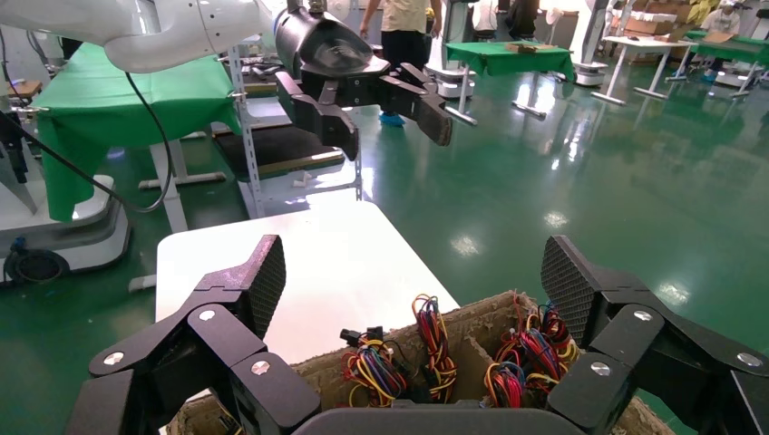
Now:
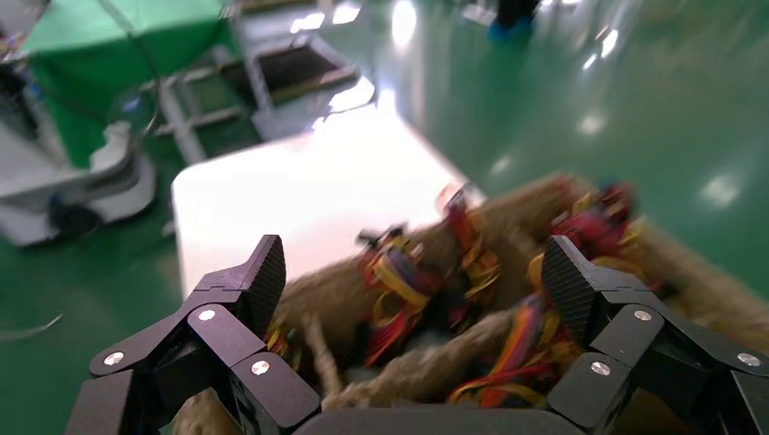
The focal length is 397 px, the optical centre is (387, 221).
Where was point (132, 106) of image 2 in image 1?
[116, 156]
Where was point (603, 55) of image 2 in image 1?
[566, 162]
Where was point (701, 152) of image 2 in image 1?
[648, 261]
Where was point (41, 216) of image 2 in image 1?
[3, 259]
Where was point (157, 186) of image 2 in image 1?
[129, 239]
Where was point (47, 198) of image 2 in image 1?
[12, 241]
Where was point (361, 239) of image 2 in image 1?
[342, 338]
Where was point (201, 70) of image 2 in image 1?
[195, 132]
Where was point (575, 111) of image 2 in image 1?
[539, 211]
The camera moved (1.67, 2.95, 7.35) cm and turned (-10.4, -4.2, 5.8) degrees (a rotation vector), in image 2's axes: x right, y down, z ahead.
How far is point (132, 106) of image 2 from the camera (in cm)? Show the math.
Same point in image 1: (116, 156)
Lens distortion: small
Corrected for the turn = (116, 156) rotated by (10.4, 4.2, -5.8) degrees = (138, 111)
Shift in x = 138 - 132 = 6 px, too small to triangulate
Depth by eye ≈ 301.6 cm
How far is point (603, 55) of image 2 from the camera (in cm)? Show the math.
Same point in image 1: (566, 162)
Lens distortion: small
Corrected for the turn = (566, 162) rotated by (10.4, 4.2, -5.8) degrees = (601, 60)
Shift in y = 60 - 55 = 5 px, too small to triangulate
Depth by eye ≈ 257.9 cm
